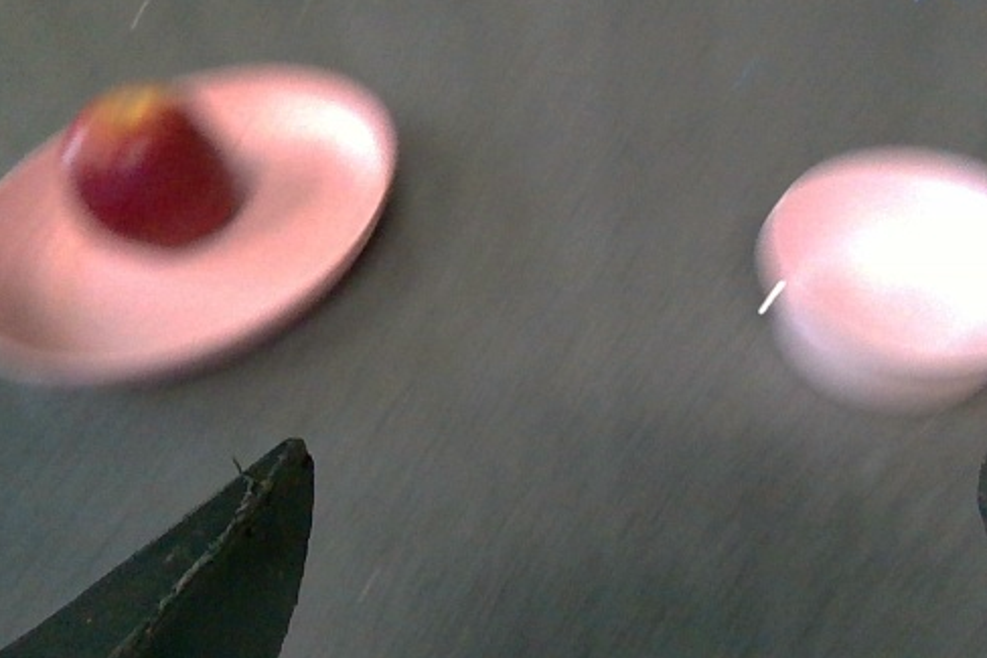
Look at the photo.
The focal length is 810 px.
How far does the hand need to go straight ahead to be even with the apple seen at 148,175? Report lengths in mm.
approximately 281 mm
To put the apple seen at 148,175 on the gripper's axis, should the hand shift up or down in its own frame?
down
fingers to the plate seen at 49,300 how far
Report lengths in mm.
approximately 398 mm
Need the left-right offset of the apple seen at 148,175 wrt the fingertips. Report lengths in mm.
left 215 mm
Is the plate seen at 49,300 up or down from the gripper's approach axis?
down
